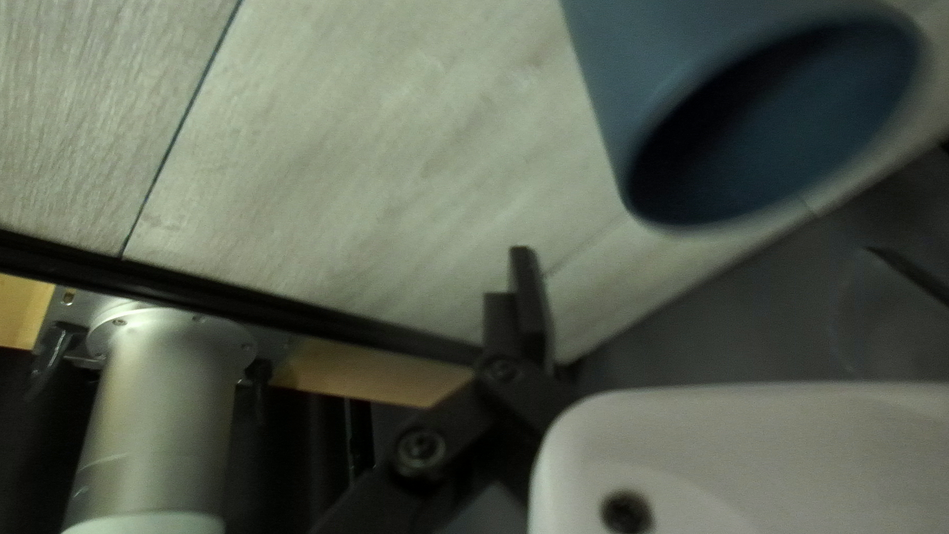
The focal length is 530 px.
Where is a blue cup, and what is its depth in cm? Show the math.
Position in the image: (632, 89)
Opposite edges: (596, 115), (900, 115)
Apparent span = 900 - 596 = 304 px
Real span: about 9.0 cm
Depth = focal length * real span / apparent span = 530 * 9.0 / 304 = 15.7 cm
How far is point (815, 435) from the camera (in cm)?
7.5
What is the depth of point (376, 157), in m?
0.33
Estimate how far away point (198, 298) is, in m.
0.40
